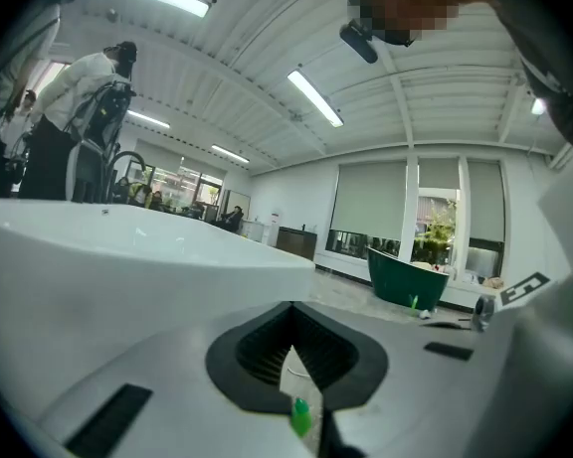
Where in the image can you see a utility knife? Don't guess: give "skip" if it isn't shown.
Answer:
skip
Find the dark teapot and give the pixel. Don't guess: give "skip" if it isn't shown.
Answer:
skip
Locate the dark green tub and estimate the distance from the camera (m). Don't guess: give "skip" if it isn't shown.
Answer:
(407,279), 1.50 metres
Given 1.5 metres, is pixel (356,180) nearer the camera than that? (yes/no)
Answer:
no
